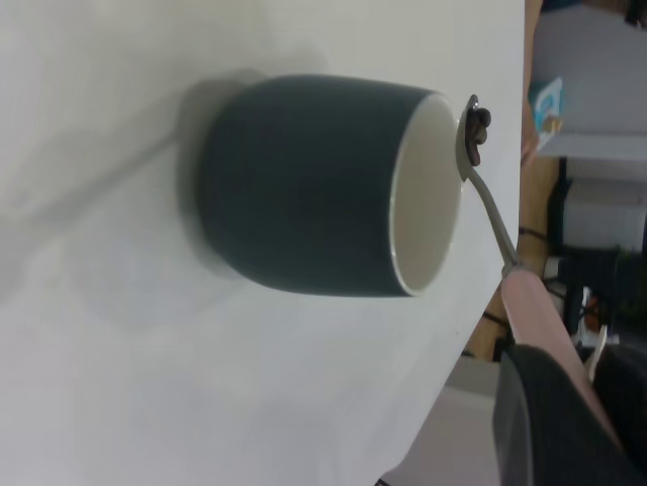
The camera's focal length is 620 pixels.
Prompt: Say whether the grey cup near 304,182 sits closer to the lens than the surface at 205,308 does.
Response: yep

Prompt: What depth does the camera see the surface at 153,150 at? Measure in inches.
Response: Along the camera's viewing axis, the surface at 153,150 is 9.5 in out.

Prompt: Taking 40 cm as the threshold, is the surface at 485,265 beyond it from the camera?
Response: yep

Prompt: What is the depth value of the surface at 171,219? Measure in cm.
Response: The surface at 171,219 appears at a camera distance of 25.2 cm.

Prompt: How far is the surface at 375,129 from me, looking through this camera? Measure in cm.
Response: In camera coordinates, the surface at 375,129 has a depth of 22.3 cm.

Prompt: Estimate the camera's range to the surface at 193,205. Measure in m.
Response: The depth of the surface at 193,205 is 0.261 m.

